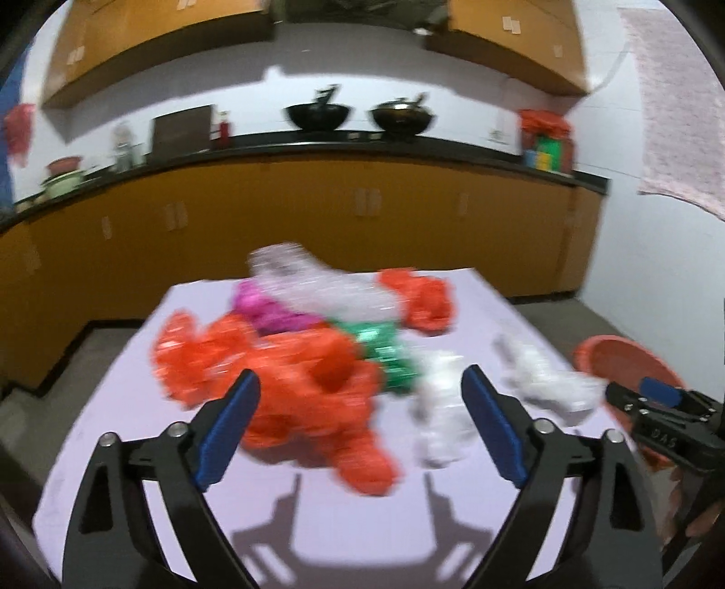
Of the two, the surface at (324, 335) and the surface at (191, 277), the one nearest the camera is the surface at (324, 335).
The direct distance between the surface at (191, 277) and the surface at (419, 323) works out to one hundred four centimetres.
For the surface at (214, 461) versus the surface at (542, 181), the deeper object is the surface at (542, 181).
From the lens, the surface at (264, 459) is about eighteen centimetres away.
